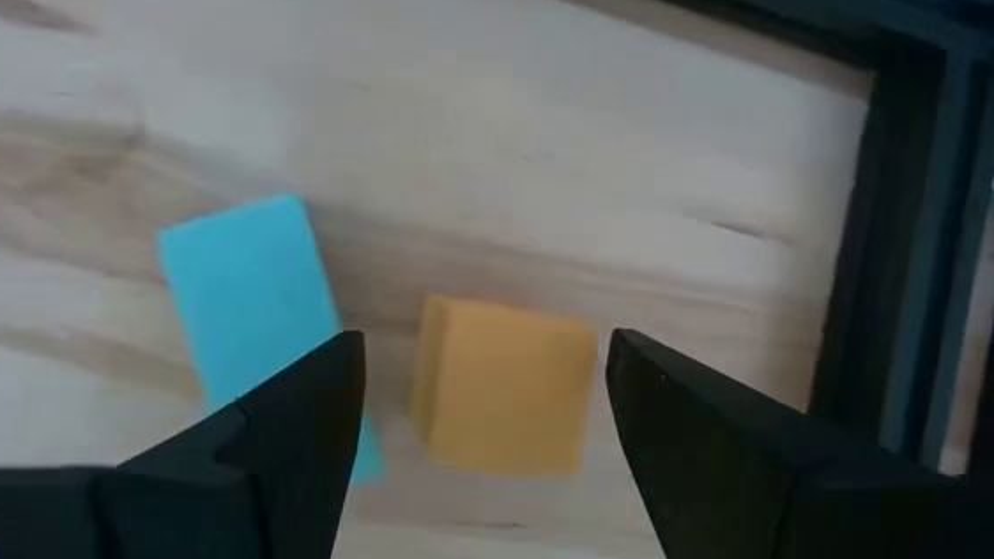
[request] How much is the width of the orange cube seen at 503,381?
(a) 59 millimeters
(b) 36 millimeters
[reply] (b)
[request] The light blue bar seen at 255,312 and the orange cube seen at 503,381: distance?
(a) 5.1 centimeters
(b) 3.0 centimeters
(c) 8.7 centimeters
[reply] (a)
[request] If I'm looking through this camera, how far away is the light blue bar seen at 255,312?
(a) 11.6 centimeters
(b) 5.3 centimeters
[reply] (a)
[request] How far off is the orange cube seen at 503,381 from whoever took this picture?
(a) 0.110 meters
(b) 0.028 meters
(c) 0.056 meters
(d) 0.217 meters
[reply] (a)
